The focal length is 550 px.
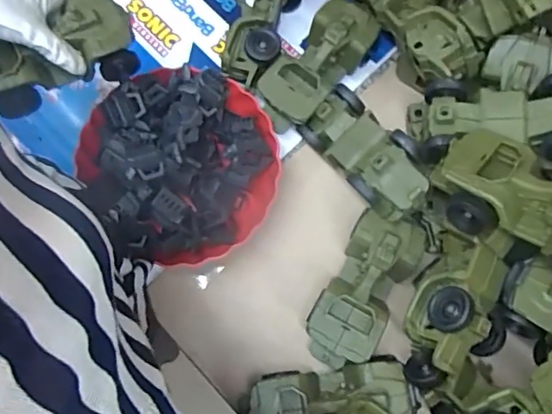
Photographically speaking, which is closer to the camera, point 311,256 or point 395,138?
point 395,138

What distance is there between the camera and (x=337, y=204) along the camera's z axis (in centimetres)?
69.3

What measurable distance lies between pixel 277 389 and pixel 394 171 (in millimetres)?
264

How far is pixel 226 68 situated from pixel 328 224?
23.2 cm

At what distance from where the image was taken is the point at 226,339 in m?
0.68

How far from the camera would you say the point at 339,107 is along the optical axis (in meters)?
0.65

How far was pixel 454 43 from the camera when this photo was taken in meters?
0.58

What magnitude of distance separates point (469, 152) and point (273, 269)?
0.29 m

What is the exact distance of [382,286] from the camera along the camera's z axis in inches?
25.39

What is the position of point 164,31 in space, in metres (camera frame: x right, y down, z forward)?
(-0.151, -0.239, 0.744)

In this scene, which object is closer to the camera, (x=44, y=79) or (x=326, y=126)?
(x=44, y=79)

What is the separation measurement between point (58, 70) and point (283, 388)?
411 millimetres

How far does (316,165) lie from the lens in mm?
706

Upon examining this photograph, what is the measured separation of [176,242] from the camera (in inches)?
25.49

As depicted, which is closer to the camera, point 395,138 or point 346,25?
point 395,138

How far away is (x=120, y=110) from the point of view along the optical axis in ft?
2.15

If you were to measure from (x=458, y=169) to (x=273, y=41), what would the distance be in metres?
0.29

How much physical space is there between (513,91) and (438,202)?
144 mm

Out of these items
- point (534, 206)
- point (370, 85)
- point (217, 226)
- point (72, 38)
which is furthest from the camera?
point (370, 85)

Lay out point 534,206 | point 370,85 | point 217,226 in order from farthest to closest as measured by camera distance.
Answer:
point 370,85, point 217,226, point 534,206

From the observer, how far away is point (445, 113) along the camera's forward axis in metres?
0.56

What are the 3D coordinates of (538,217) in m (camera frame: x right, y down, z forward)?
(0.241, 0.009, 0.503)

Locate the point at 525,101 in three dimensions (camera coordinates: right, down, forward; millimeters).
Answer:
(254, -107, 559)
